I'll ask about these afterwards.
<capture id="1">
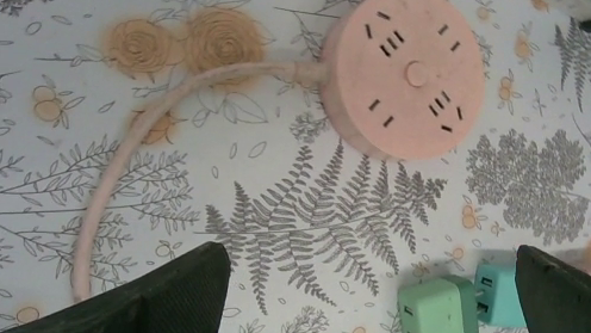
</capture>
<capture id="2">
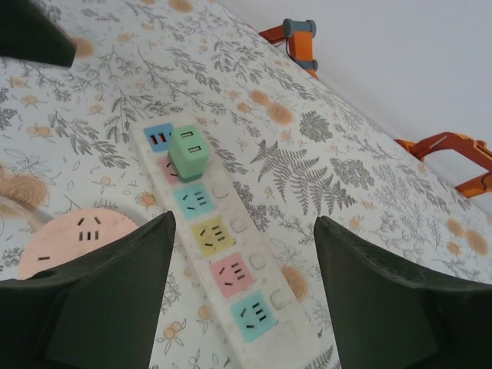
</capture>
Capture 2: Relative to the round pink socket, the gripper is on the right.
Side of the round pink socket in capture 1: right.
